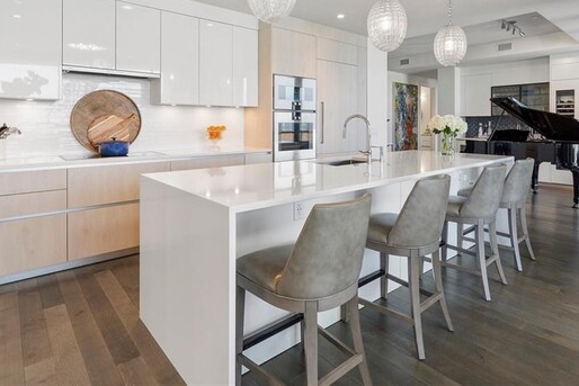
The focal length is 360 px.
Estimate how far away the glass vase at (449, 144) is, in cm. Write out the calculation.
Edges: (448, 133), (448, 155)
Actual size ≈ 21.7 cm
Size in pixels = 155 - 133 = 22 px
Depth = focal length · actual size / size in pixels = 360 · 21.7 / 22 = 355.1 cm
